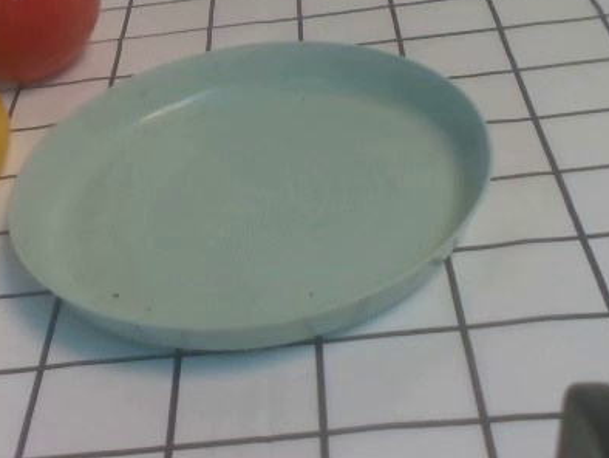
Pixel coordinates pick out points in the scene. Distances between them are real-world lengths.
Prompt: Next, the distance between point x=441, y=194 and point x=306, y=451. A rough figure will do.
Response: roughly 133 millimeters

Prompt: Find the distance between point x=261, y=30 and the camera. A rough figure will do.
Response: The depth is 522 millimeters.

Prompt: Tell me how far into the scene point x=362, y=54 sits, measured from the camera. A rough figure will do.
Response: Around 446 millimeters.

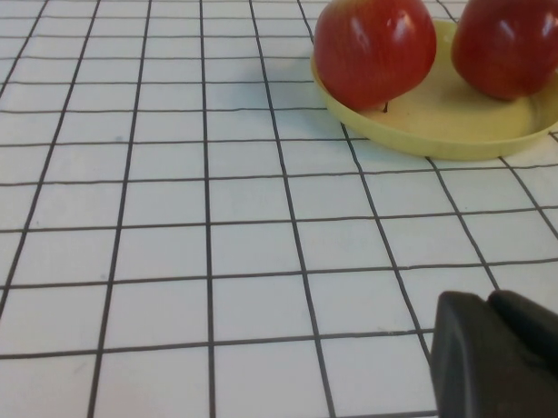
Prompt: Next, the distance between point x=182, y=72 and point x=25, y=57. A rough figure will do.
Response: roughly 123 millimeters

Prompt: Find the distance between point x=542, y=208 and the camera. A rough figure will do.
Response: The depth is 325 millimeters.

Prompt: Tell me how far into the scene point x=504, y=242 sits, measured from the camera. A rough figure will do.
Response: Around 302 millimeters.

